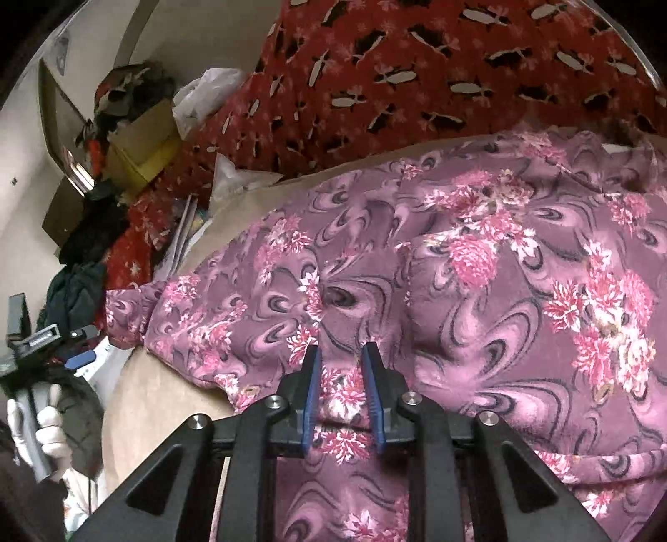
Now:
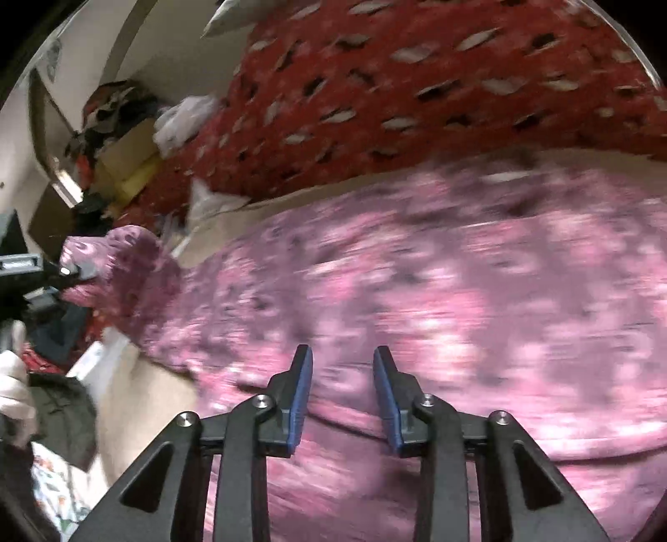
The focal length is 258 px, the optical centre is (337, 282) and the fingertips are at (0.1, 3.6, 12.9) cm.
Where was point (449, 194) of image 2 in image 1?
[566, 158]
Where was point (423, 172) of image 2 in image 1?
[524, 133]
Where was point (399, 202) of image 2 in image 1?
[509, 163]
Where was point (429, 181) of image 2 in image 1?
[533, 143]
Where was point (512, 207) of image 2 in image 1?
[625, 181]
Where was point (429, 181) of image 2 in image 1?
[534, 143]
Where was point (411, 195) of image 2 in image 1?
[521, 156]
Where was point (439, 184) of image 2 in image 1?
[547, 148]
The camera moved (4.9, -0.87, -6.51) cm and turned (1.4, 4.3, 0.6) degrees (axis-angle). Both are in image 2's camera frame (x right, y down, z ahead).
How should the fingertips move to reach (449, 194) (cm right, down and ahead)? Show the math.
Same point in image 1: (566, 158)
Lens distortion: too large to triangulate
Estimated depth ≈ 18.1 cm
Right of the camera ≈ 8.8 cm
Down from the camera ≈ -6.9 cm
Offset = (right, down, depth) − fingertips = (8.8, -6.9, 18.1) − (0.1, 3.6, 12.9) = (8.7, -10.5, 5.2) cm
Between the fingers? no
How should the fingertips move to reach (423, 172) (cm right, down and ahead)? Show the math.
Same point in image 1: (524, 133)
Lens distortion: too large to triangulate
Estimated depth ≈ 20.9 cm
Right of the camera ≈ 7.8 cm
Down from the camera ≈ -10.0 cm
Offset = (right, down, depth) − fingertips = (7.8, -10.0, 20.9) − (0.1, 3.6, 12.9) = (7.7, -13.6, 8.0) cm
Between the fingers? no
